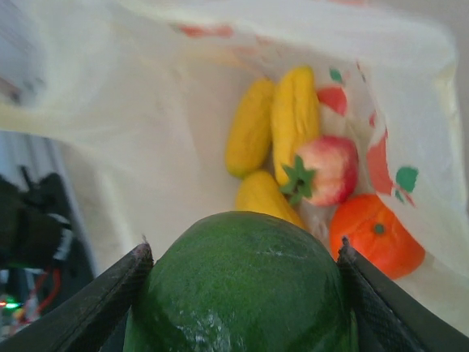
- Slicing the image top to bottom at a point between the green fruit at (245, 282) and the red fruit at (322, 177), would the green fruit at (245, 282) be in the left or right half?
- left
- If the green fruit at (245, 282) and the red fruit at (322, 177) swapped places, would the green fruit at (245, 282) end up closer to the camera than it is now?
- no
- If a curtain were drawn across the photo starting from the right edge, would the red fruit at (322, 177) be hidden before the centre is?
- yes
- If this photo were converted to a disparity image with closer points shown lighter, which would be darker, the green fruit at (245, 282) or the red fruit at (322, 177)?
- the red fruit
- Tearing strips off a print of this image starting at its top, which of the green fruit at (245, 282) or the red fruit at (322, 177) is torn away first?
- the red fruit
